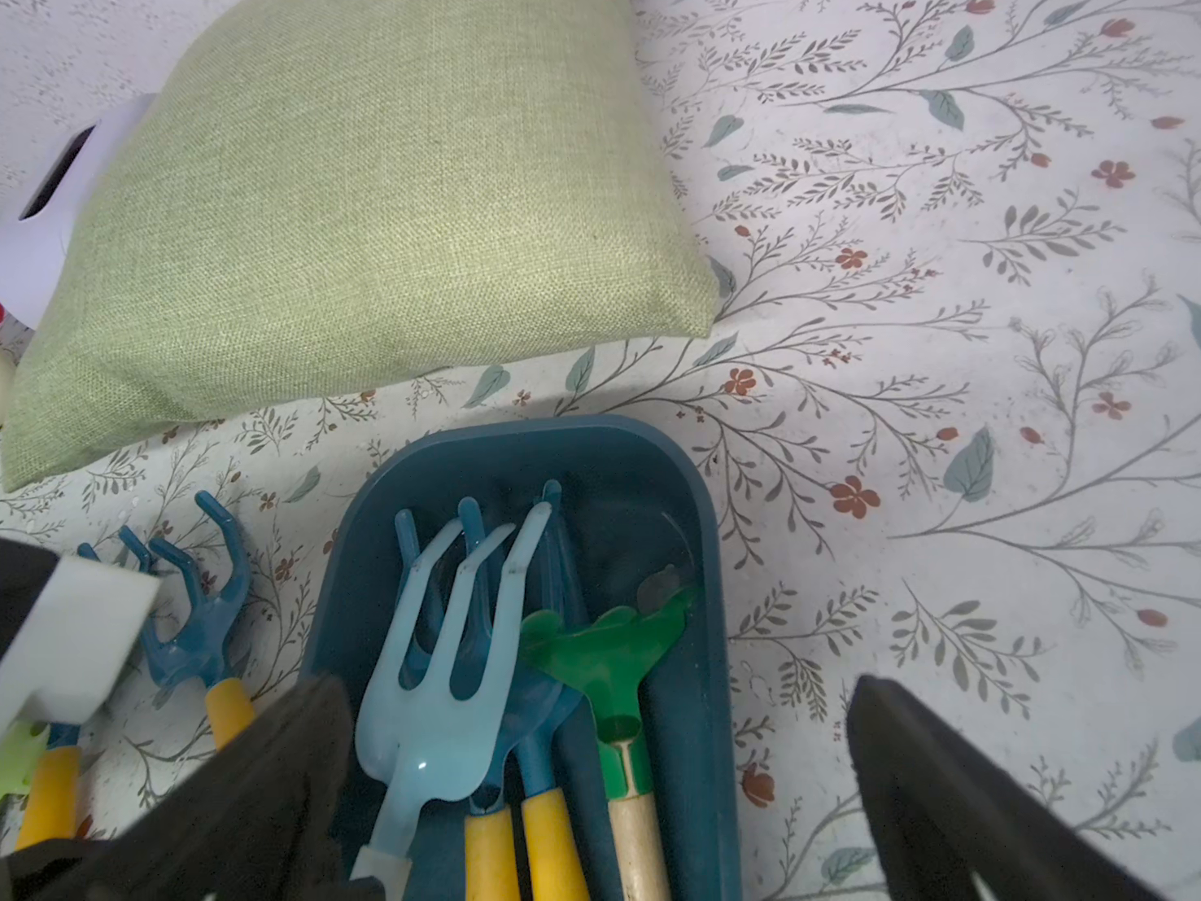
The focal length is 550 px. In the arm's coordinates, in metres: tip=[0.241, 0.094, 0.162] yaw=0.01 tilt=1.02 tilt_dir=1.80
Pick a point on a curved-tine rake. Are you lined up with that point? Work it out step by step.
Curved-tine rake: pixel (195, 641)
Spot straight below the gripper: (723, 731)
Offset right in the image ≈ -0.288 m
Offset up in the image ≈ 0.038 m
Image right, in the arm's axes = (cos(yaw), sin(yaw)) = (cos(0.01), sin(0.01)) = (1.000, 0.010)
Image up, in the arm's axes = (-sin(yaw), cos(yaw)) = (-0.010, 1.000)
Move = offset right × image right + offset up × image up = -0.288 × (1.000, 0.010) + 0.038 × (-0.010, 1.000) = (-0.288, 0.035) m
Target = tip + move = (0.241, 0.094) + (-0.288, 0.035) = (-0.047, 0.129) m
Length of the move = √((-0.288)² + 0.035²) = 0.290 m
Lined up (within 0.02 m)? 0.290 ≥ 0.02, so no
